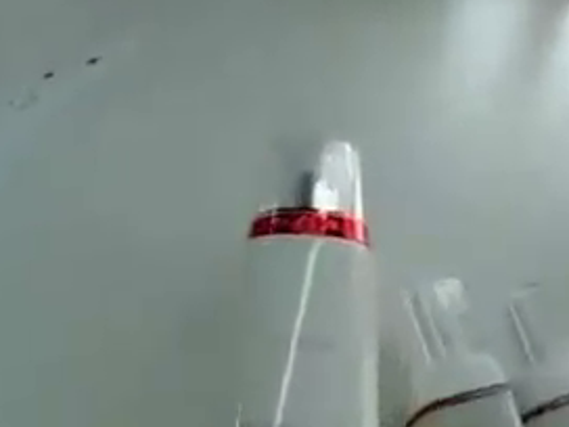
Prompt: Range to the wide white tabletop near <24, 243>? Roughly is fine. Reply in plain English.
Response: The camera is separated from the wide white tabletop near <24, 243> by 7 inches.

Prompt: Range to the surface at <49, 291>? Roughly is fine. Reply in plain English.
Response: The camera is separated from the surface at <49, 291> by 6 inches.

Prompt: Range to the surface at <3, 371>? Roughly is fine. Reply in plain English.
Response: The camera is separated from the surface at <3, 371> by 5 inches.

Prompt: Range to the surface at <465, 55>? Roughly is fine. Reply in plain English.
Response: The camera is separated from the surface at <465, 55> by 12 inches.

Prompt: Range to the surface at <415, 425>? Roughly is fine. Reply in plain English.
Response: The camera is separated from the surface at <415, 425> by 4 inches.

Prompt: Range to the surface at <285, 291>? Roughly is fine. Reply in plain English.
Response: The camera is separated from the surface at <285, 291> by 4 inches.

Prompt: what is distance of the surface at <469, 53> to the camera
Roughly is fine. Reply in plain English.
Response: The distance from the camera to the surface at <469, 53> is 12 inches.

